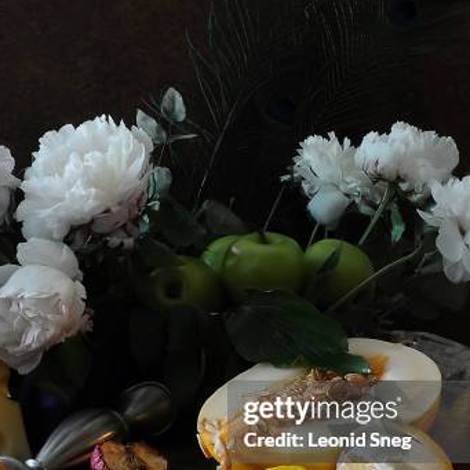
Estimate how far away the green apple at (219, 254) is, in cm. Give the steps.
Opposite edges: (240, 235), (218, 274)
Physical span ~ 4.5 cm
Span in the image = sqrt((240 - 218)**2 + (274 - 235)**2) = 45 px
Focal length ~ 970 px
Depth = focal length * physical span / span in the image = 970 * 4.5 / 45 = 97.0 cm
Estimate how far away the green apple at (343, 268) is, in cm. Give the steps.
Opposite edges: (304, 272), (374, 272)
Physical span ~ 6.8 cm
Span in the image = 374 - 304 = 70 px
Depth = focal length * physical span / span in the image = 970 * 6.8 / 70 = 94.2 cm
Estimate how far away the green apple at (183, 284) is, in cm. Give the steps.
Opposite edges: (146, 287), (220, 287)
Physical span ~ 7.1 cm
Span in the image = 220 - 146 = 74 px
Depth = focal length * physical span / span in the image = 970 * 7.1 / 74 = 93.1 cm
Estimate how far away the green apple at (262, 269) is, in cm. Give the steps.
Opposite edges: (222, 265), (304, 265)
Physical span ~ 8.0 cm
Span in the image = 304 - 222 = 82 px
Depth = focal length * physical span / span in the image = 970 * 8.0 / 82 = 94.6 cm
